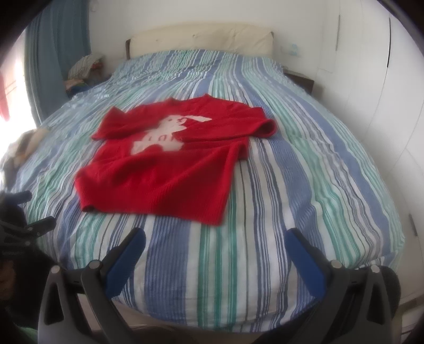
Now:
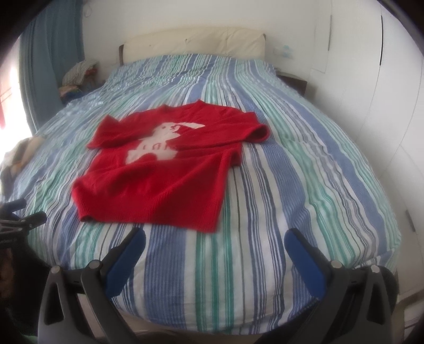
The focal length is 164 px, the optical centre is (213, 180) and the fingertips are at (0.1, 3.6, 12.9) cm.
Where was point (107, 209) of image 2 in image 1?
[109, 200]
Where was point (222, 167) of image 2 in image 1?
[228, 160]
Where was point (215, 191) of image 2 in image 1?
[221, 184]
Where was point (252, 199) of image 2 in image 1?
[258, 193]
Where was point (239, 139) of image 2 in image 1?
[246, 133]
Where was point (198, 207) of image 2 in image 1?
[204, 199]
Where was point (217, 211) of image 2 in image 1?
[223, 205]
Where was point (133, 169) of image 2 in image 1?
[138, 159]
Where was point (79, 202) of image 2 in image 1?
[81, 192]
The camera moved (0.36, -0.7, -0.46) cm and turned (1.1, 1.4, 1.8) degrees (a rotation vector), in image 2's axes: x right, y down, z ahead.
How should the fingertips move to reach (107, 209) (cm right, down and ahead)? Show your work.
Same point in image 1: (109, 200)
Lens distortion: too large to triangulate
Depth by eye ≈ 22.9 cm
Right of the camera ≈ -17.8 cm
Down from the camera ≈ 4.9 cm
From the fingertips = (right, down, depth) - fingertips = (-17.8, 4.9, 22.9) - (0.1, 3.6, 12.9) = (-17.9, 1.3, 10.0) cm
Between the fingers? no
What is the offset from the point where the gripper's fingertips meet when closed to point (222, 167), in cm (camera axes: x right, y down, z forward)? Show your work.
Same point in image 1: (228, 160)
Lens distortion: small
With the camera's turn undone = (228, 160) rotated by (-1.1, -1.4, -1.8) degrees = (223, 163)
Shift in y = 163 - 167 = -4 px, too small to triangulate
Depth by eye ≈ 26.2 cm
Right of the camera = (x - centre x) · depth / focal length = (222 - 213) · 26.2 / 164 = 1.4 cm
Down from the camera = (y - centre y) · depth / focal length = (167 - 180) · 26.2 / 164 = -2.1 cm
From the fingertips = (right, down, depth) - fingertips = (1.4, -2.1, 26.2) - (0.1, 3.6, 12.9) = (1.3, -5.7, 13.3) cm
Between the fingers? no
